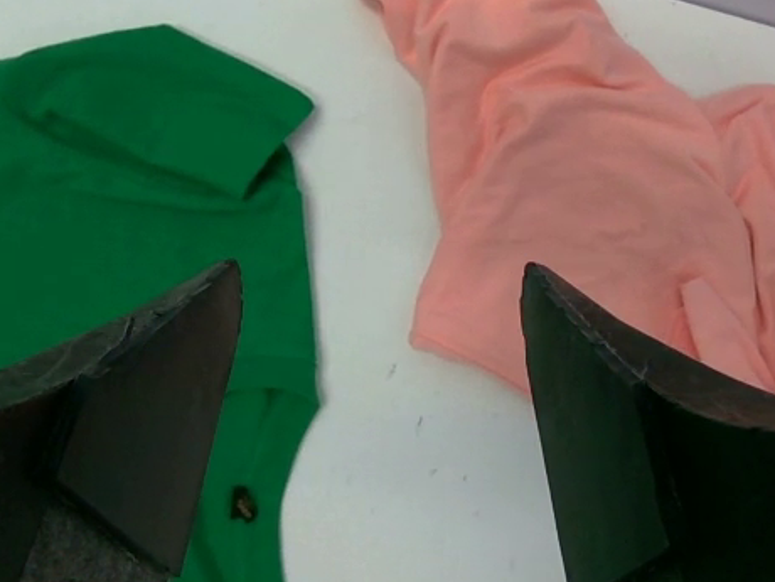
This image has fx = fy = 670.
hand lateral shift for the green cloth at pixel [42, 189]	Left 20 centimeters
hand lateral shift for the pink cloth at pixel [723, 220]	Right 21 centimeters
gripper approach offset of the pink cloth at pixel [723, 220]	18 centimeters
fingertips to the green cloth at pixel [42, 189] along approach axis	16 centimeters
